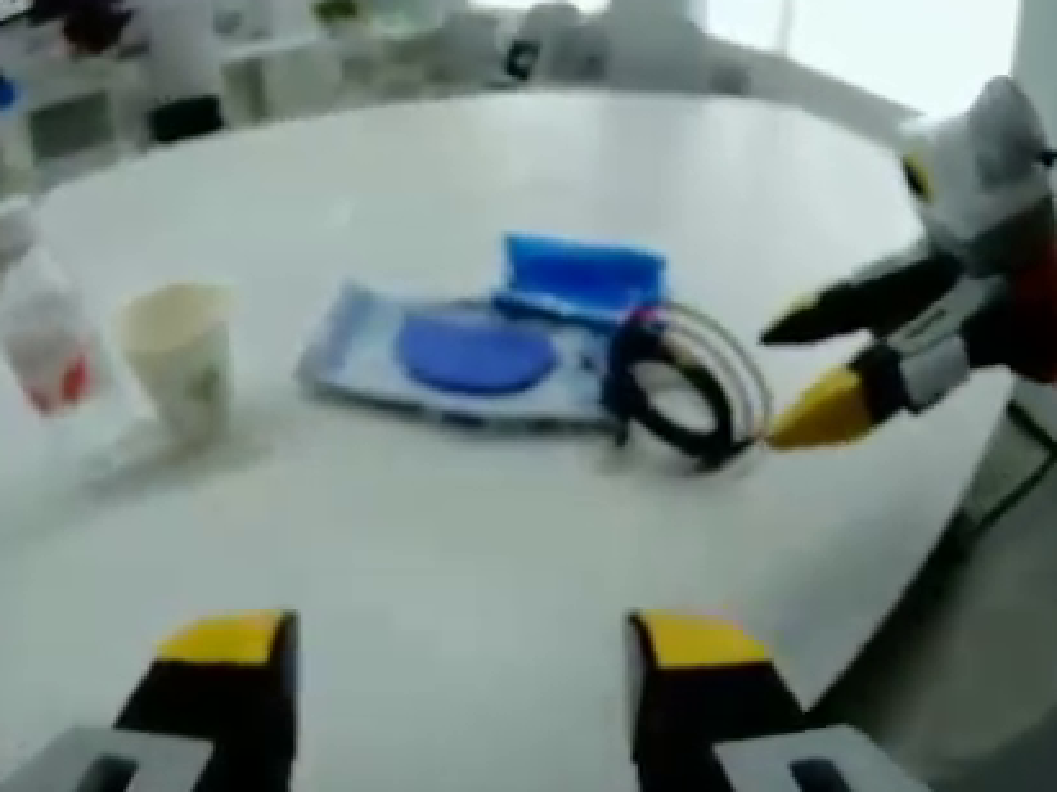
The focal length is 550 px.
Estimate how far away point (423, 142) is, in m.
0.815
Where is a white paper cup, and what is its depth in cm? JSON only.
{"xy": [173, 327], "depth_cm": 29.7}
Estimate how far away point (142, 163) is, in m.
0.829
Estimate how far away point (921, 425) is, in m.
0.328
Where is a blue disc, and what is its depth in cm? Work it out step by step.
Pixel: (453, 353)
Opposite edges: (396, 351), (555, 361)
Size in pixels = sqrt((555 - 396)**2 + (361 - 351)**2) = 159 px
Actual size ~ 10.7 cm
Depth = focal length * actual size / size in pixels = 550 * 10.7 / 159 = 37.0 cm
